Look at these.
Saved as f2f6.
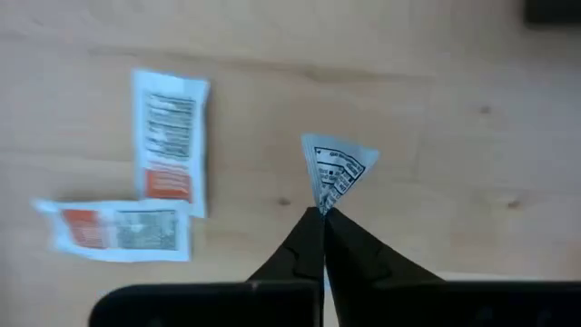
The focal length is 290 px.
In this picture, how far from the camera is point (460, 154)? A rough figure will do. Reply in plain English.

It's about 13 centimeters away.

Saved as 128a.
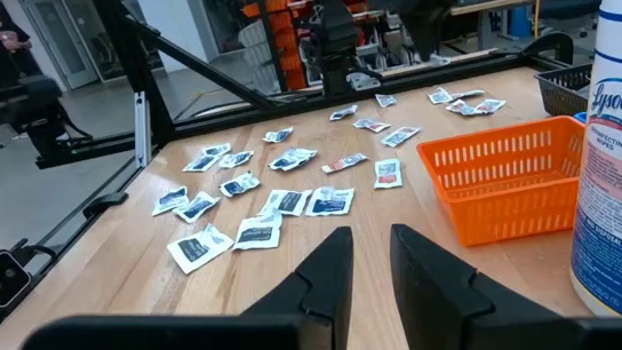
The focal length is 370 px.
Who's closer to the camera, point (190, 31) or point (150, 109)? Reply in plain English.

It's point (150, 109).

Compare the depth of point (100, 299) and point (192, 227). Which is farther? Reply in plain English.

Point (192, 227), it's more distant.

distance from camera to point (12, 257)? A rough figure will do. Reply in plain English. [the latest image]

It's 39 centimeters away.

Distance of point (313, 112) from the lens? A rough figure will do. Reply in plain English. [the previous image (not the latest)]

I'd estimate 12 centimeters.

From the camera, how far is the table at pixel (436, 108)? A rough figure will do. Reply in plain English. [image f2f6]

The table at pixel (436, 108) sits about 12 centimeters away.

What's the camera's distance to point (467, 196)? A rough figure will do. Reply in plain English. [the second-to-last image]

The depth is 13 centimeters.

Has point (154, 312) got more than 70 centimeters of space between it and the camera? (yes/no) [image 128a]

No.

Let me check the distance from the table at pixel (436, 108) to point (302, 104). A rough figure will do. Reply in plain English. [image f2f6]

It's about 6 centimeters.

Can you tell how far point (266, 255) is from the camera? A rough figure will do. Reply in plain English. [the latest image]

Somewhere near 36 centimeters.

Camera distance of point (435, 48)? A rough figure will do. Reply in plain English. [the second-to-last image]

I'd estimate 11 centimeters.

